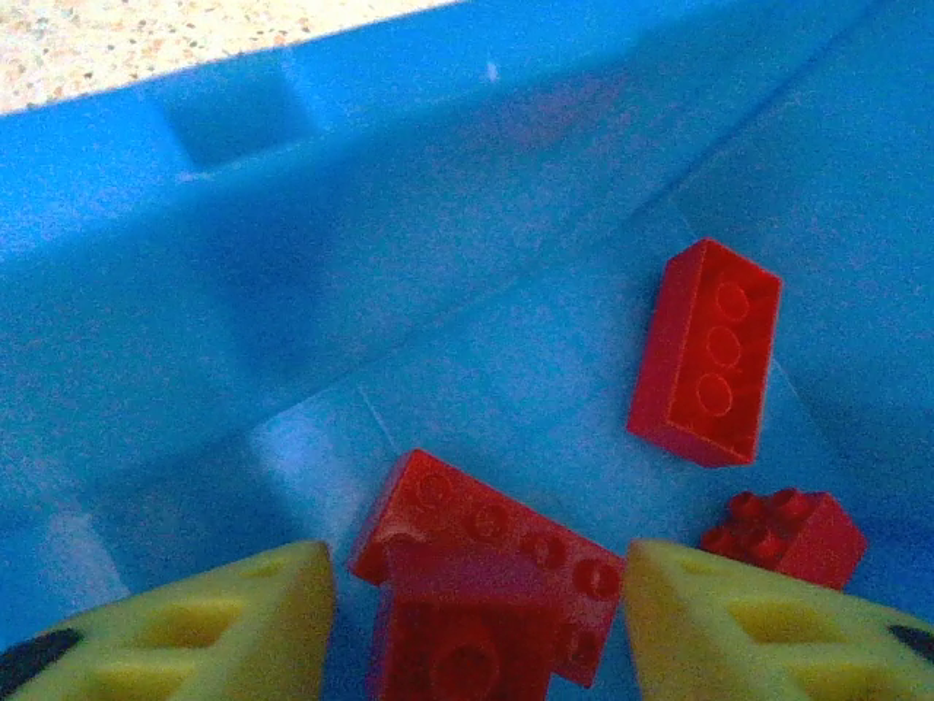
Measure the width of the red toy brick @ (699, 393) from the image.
3.6cm.
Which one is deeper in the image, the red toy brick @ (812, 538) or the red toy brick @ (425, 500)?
The red toy brick @ (812, 538).
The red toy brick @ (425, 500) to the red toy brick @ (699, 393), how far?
8.9cm.
